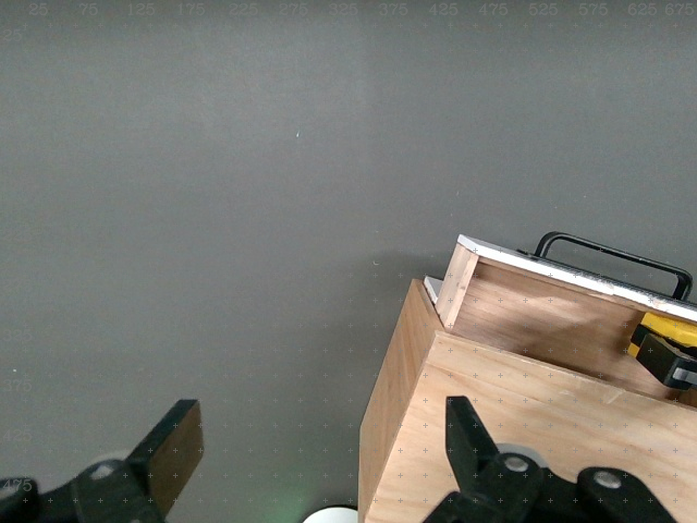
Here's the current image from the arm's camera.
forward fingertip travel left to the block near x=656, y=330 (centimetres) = 24.9
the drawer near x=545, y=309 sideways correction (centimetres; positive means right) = +22.2
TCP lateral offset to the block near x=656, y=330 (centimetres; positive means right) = +31.1
